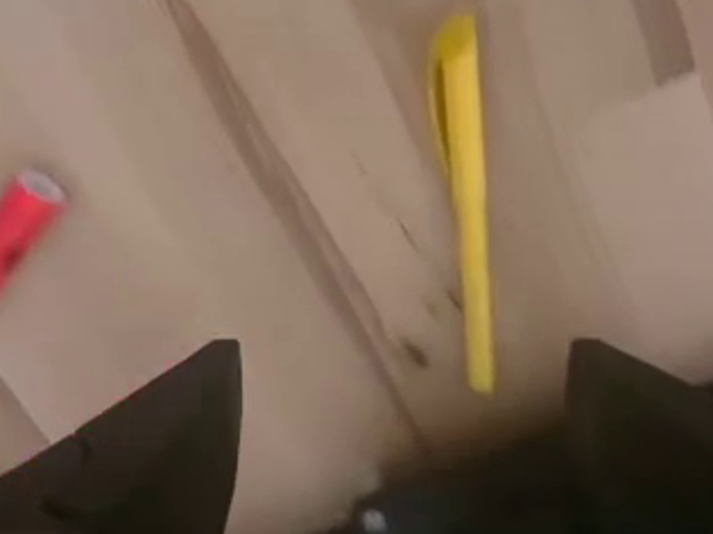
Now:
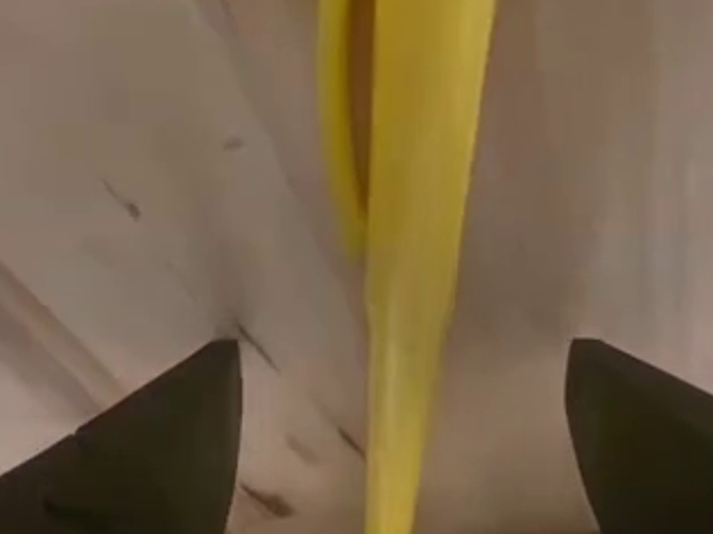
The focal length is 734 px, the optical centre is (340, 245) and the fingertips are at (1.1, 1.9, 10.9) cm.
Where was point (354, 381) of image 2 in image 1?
[456, 260]
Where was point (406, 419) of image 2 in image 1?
[478, 288]
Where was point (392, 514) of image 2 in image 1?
[480, 360]
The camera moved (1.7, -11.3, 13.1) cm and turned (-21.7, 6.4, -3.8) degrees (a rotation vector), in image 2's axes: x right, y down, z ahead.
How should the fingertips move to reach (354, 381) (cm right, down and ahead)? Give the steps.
Same point in image 1: (456, 260)
Lens distortion: small
Without the rotation = (456, 260) rotated by (21.7, -6.4, 3.8) degrees = (385, -23)
Parallax in y = -23 - 381 = -404 px
Pixels from centre = -23 - 245 = -268 px
Depth = (focal length · move down - pixels from centre · move ahead) / parallax = (734 · (-11.3) - (-268) · 13.1) / (-404) = (-8294.2 - (-3510.8)) / (-404) = -4783.4 / (-404) = 11.8 cm
Right of the camera = (x - centre x) · depth / focal length = (354 - 340) · 11.8 / 734 = 0.2 cm
Down from the camera = (y - centre y) · depth / focal length = (381 - 245) · 11.8 / 734 = 2.2 cm
From the fingertips = (right, down, depth) - fingertips = (0.2, 2.2, 11.8) - (1.1, 1.9, 10.9) = (-0.9, 0.3, 0.9) cm
Is that point where the fingertips would close? maybe
